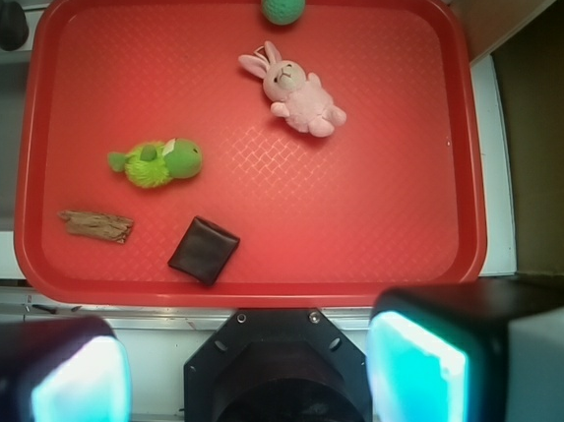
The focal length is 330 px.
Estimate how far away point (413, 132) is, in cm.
29.0
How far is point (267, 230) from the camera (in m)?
0.280
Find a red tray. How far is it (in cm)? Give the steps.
Pixel: (246, 283)
Edges: (22, 142), (477, 142)
Span in the image = 477 − 22 = 455 px
Physical span ≈ 40.2 cm
Distance from the camera = focal length × physical span / span in the image = 330 × 40.2 / 455 = 29.2 cm
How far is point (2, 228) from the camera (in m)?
0.285
